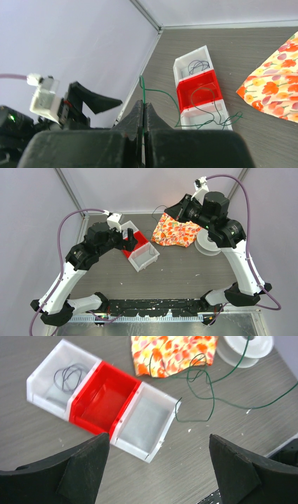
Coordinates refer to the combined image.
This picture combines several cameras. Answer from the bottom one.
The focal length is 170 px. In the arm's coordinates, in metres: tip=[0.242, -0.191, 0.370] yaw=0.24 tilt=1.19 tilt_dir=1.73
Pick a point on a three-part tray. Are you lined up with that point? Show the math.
Three-part tray: pixel (74, 404)
Spot straight below the gripper: (136, 460)
Offset right in the picture ≈ -0.162 m
Offset up in the picture ≈ 0.124 m
Picture right, in the arm's axes = (cos(yaw), sin(yaw)) = (cos(0.24), sin(0.24)) = (0.971, 0.238)
Picture up, in the arm's axes = (-sin(yaw), cos(yaw)) = (-0.238, 0.971)
Move = offset right · picture right + offset up · picture up = -0.162 · (0.971, 0.238) + 0.124 · (-0.238, 0.971) = (-0.187, 0.082) m
Goal = tip + move = (0.242, -0.191) + (-0.187, 0.082) = (0.055, -0.109) m
Length of the move = √((-0.187)² + 0.082²) = 0.204 m
Lined up (within 0.02 m)? 0.204 ≥ 0.02, so no
